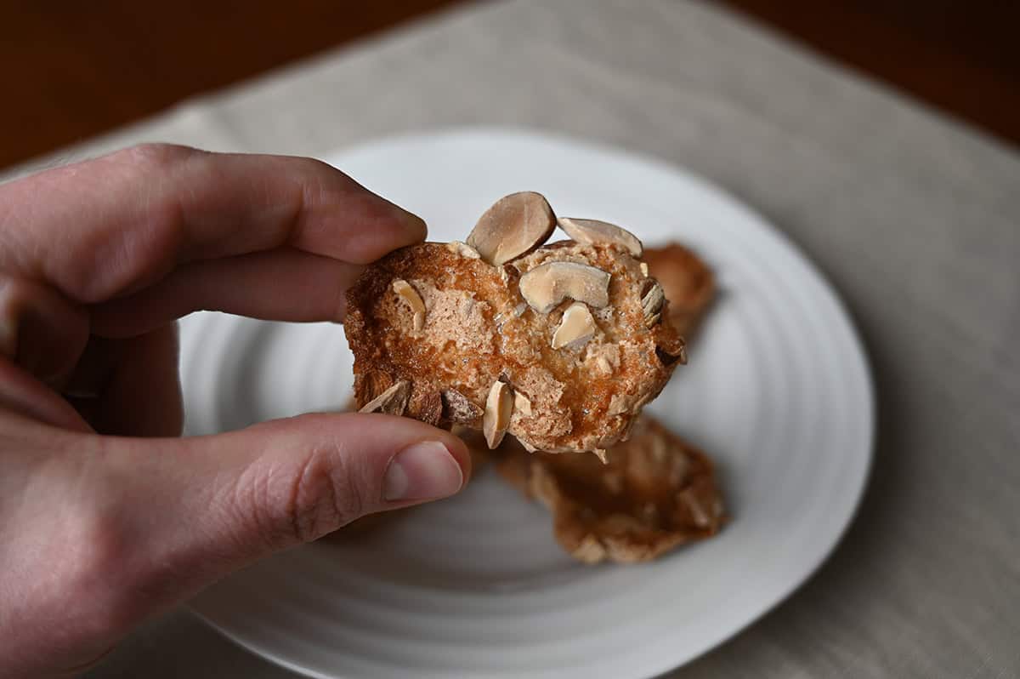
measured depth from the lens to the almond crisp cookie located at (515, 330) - 24.7 cm.
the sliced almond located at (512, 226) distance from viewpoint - 25.3 cm.
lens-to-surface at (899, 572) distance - 30.4 cm.
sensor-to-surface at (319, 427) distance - 23.2 cm.
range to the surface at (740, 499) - 30.2 cm.
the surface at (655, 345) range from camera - 24.4 cm.
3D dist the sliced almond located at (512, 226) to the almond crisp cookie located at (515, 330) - 2.0 cm.
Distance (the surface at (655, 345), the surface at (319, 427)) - 5.9 cm.
